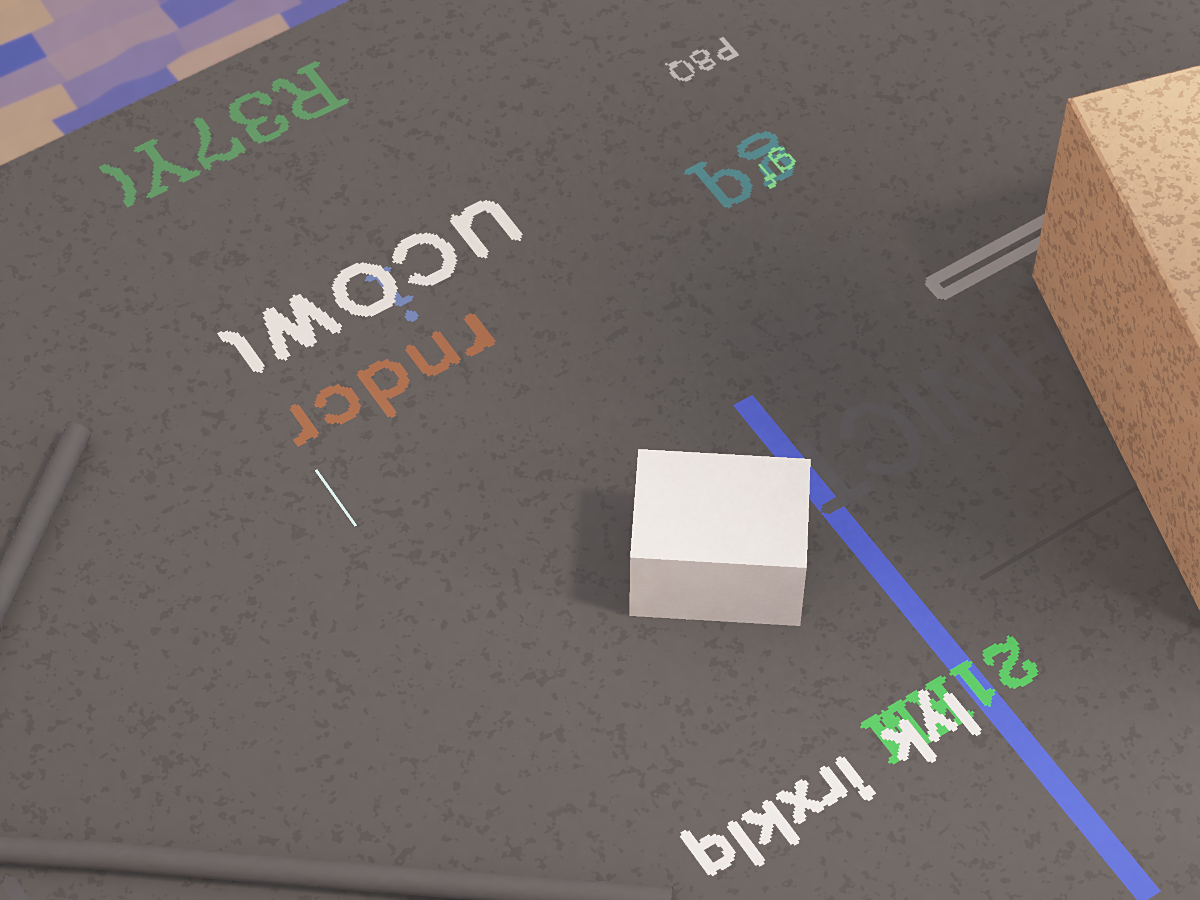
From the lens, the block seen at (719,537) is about 654 millimeters away.
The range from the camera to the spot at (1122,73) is 761 millimeters.
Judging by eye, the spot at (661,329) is 716 millimeters from the camera.
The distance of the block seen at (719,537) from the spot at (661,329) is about 79 millimeters.
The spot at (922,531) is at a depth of 684 millimeters.
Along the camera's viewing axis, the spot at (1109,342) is 684 millimeters out.
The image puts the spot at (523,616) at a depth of 672 millimeters.
